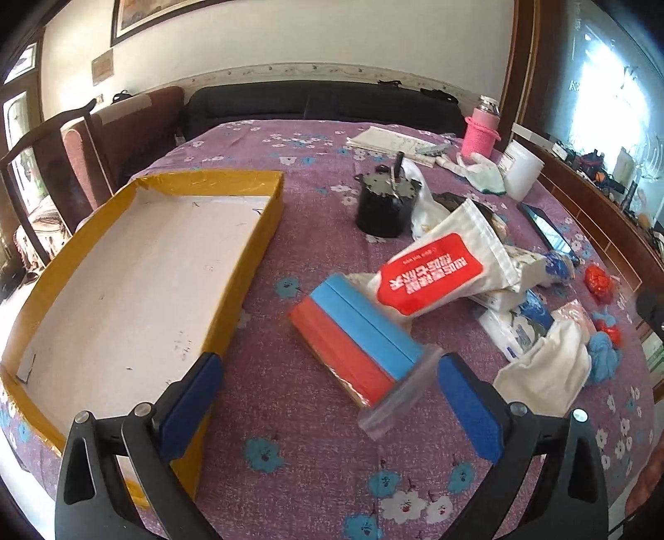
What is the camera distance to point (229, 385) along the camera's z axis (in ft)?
0.474

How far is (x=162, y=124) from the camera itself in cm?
112.8

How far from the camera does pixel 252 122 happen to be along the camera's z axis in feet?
2.015

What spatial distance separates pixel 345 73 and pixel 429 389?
1.798 metres

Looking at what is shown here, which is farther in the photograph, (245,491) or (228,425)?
(228,425)

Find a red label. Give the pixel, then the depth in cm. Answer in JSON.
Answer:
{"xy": [439, 270], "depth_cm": 16.5}

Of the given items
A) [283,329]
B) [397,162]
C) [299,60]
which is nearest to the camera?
[283,329]

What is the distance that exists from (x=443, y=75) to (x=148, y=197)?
187.1cm

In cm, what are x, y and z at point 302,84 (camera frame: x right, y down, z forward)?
(-17.3, -117.8, 121.0)

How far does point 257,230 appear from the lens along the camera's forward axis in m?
0.195

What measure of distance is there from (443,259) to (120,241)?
1.108ft

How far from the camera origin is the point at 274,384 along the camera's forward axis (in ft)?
0.490

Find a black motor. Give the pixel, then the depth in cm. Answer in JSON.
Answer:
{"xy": [383, 204], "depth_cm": 23.8}

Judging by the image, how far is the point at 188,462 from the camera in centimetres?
9.1

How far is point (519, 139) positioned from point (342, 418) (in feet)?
5.301

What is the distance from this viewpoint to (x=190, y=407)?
0.238ft

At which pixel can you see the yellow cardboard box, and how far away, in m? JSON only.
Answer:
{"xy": [248, 249], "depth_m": 0.177}

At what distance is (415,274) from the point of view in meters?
0.169

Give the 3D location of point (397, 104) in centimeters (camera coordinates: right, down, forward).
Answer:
(39.9, -105.0, 123.6)

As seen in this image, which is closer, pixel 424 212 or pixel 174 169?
pixel 424 212
